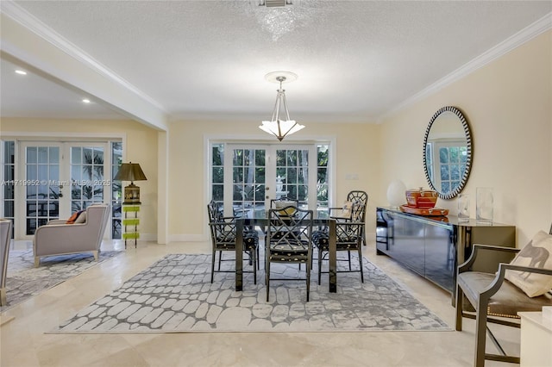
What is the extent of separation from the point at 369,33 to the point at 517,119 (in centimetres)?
147

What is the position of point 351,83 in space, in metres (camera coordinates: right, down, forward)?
(0.94, -1.25, 3.47)

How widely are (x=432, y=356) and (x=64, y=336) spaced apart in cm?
251

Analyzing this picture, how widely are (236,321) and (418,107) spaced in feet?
11.9

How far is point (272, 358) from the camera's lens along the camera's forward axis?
1.74 m

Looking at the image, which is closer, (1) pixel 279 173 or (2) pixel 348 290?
(2) pixel 348 290

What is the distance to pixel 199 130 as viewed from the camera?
521 cm

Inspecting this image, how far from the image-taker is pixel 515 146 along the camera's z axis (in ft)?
7.88

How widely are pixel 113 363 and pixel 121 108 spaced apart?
9.20 ft

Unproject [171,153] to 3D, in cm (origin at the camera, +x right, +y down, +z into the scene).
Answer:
(-195, -55, 518)

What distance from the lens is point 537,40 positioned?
7.24 feet

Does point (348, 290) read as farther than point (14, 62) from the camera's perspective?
Yes

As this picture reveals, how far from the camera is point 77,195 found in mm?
5352

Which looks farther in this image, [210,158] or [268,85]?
[210,158]

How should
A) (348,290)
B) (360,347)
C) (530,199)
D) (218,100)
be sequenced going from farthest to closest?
(218,100) > (348,290) > (530,199) > (360,347)

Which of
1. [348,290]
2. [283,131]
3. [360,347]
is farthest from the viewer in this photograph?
[283,131]

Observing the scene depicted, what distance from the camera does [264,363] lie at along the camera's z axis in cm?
169

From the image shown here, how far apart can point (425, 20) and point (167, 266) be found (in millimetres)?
3758

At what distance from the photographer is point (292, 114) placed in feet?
16.6

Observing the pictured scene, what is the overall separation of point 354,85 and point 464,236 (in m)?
2.14

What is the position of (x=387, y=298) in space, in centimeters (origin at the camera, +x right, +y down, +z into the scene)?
(106, 110, 264)

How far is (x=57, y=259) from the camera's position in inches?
154

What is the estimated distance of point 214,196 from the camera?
5.46 meters
